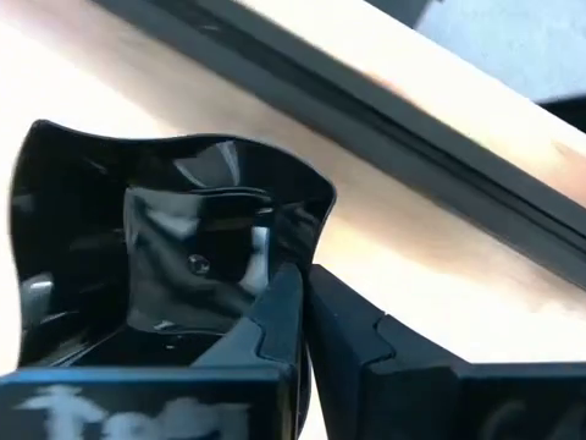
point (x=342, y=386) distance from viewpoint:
73 mm
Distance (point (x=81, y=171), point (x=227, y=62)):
64 mm
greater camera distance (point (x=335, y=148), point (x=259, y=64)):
Point (x=335, y=148)
